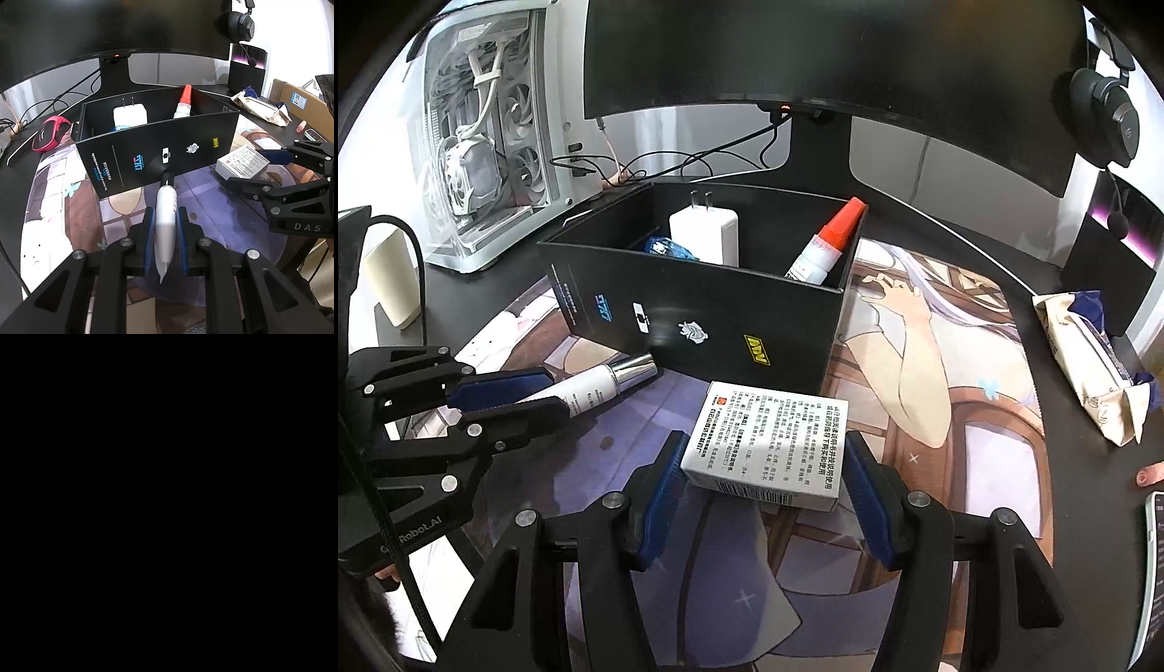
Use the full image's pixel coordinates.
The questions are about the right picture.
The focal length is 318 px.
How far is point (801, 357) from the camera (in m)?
0.129
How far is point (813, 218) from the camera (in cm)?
19.7
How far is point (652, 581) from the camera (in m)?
0.097
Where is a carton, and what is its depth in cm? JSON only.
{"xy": [769, 439], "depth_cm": 10.9}
